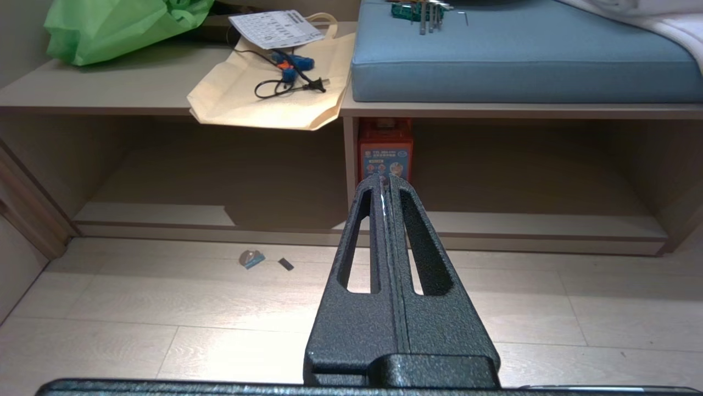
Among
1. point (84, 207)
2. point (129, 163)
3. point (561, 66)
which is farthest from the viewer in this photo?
point (129, 163)

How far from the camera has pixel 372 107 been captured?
68.7cm

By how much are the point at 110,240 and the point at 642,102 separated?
4.282ft

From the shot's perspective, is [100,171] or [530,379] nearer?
[530,379]

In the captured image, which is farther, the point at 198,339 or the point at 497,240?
the point at 497,240

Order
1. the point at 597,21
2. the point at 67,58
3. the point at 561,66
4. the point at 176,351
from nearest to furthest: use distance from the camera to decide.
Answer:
the point at 561,66 < the point at 597,21 < the point at 176,351 < the point at 67,58

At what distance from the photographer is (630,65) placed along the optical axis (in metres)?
0.628

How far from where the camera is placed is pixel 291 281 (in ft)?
2.932

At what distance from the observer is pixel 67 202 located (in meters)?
0.952

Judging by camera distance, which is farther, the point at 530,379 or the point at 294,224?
the point at 294,224

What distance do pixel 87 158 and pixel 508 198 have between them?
119.3 cm

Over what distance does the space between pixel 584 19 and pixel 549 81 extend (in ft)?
0.632

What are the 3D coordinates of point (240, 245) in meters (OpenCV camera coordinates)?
(-0.312, 0.123, 0.977)

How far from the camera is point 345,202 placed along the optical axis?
0.980 meters

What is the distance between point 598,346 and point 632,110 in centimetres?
49.3

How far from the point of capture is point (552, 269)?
89.8 centimetres

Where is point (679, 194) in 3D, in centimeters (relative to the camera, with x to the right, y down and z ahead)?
(77.7, -1.1, 84.8)

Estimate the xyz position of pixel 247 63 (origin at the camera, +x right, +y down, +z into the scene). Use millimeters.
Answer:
(-246, -314, 821)

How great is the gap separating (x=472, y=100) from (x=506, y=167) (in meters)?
0.454

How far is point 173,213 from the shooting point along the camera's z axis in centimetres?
97.8

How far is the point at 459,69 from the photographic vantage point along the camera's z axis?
0.646m

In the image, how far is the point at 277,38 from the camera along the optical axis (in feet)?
2.862

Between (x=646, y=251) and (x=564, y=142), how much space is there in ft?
1.306
